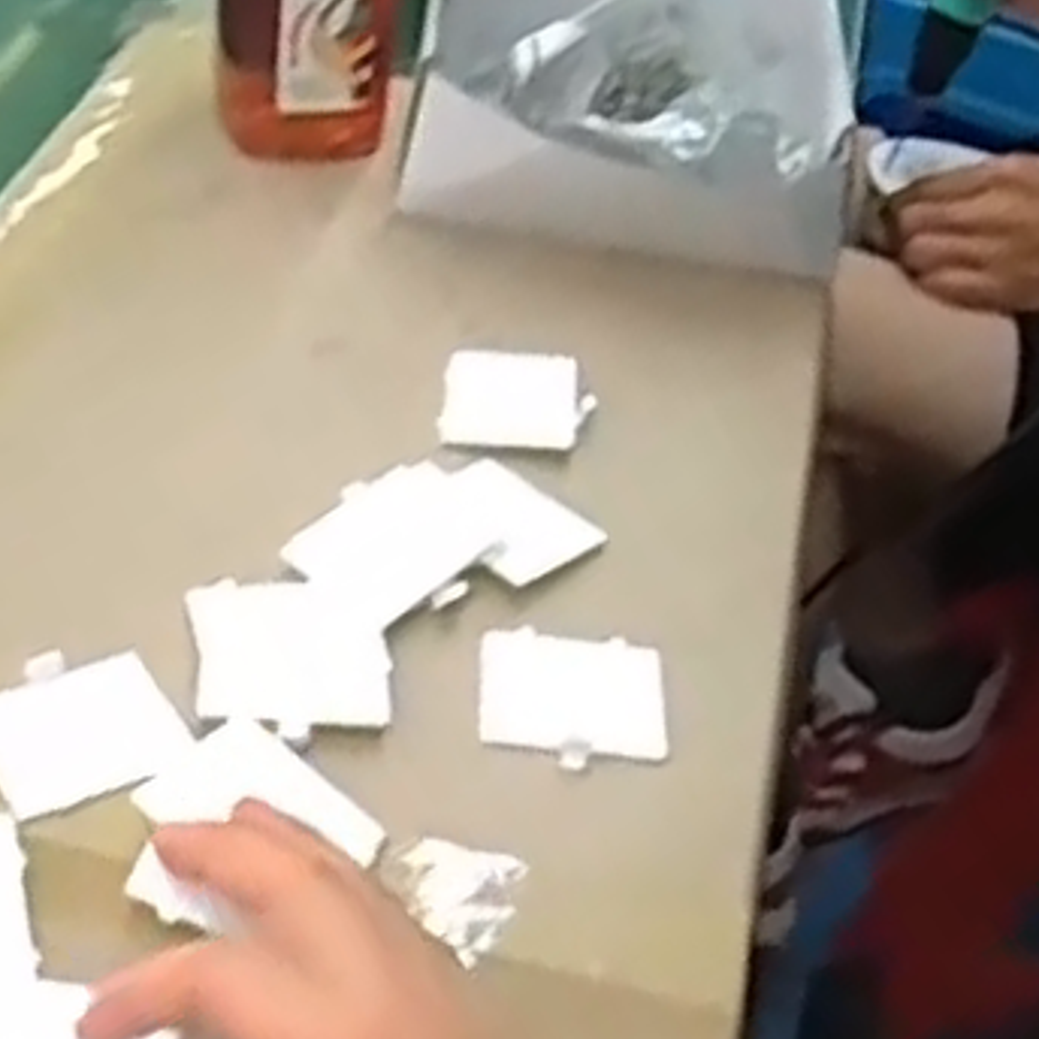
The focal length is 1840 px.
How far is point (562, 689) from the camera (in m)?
0.574
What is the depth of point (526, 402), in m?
0.684
